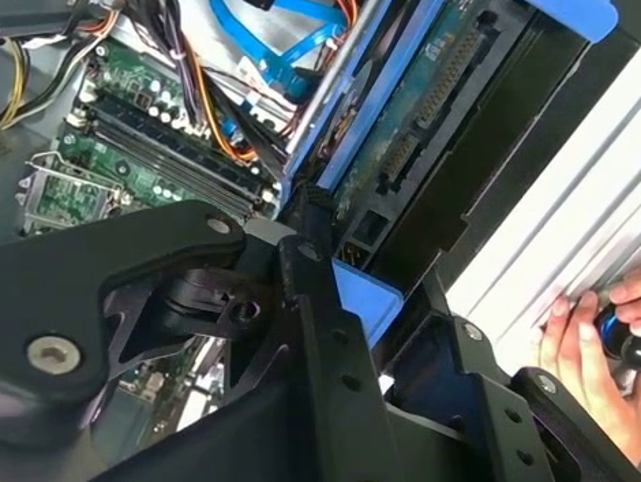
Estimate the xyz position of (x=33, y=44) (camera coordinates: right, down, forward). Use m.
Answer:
(-0.161, -0.110, 0.309)

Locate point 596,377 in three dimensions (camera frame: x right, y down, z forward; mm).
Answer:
(220, 109, 422)

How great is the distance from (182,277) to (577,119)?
0.200m

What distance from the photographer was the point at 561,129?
0.237m

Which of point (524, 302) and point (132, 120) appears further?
point (524, 302)

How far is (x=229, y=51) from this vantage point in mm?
397

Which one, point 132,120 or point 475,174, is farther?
point 132,120

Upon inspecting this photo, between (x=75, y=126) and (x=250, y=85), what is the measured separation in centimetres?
14.2

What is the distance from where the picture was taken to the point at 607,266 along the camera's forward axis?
0.455m

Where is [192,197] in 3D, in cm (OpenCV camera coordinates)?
(-9.9, -3.4, 42.3)

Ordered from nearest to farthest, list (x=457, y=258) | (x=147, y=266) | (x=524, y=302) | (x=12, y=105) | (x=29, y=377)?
(x=29, y=377) → (x=147, y=266) → (x=457, y=258) → (x=12, y=105) → (x=524, y=302)

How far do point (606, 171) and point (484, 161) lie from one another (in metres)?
0.357

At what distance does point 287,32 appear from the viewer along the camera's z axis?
391 mm

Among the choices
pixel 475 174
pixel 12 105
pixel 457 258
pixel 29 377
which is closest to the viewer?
pixel 29 377

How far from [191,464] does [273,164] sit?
0.290m

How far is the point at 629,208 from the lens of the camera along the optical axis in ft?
1.422

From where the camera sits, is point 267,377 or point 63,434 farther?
point 267,377

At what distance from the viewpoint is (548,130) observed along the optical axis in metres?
0.238

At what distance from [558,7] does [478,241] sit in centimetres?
16.4

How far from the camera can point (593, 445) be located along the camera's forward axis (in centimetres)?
10.0

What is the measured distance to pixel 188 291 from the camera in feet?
0.348

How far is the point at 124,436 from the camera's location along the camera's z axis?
426 millimetres
